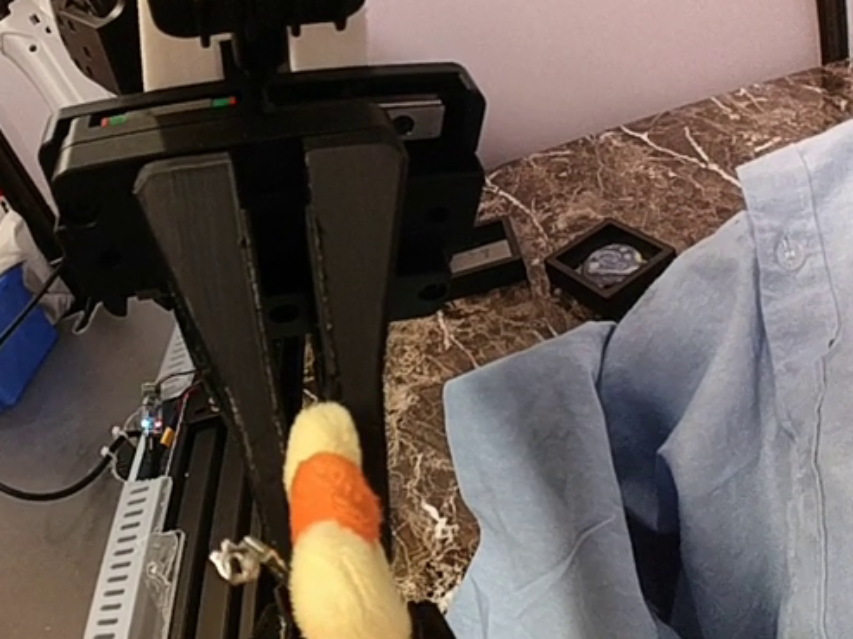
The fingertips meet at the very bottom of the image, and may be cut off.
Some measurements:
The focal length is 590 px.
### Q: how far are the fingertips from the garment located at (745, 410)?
Approx. 0.16 metres.

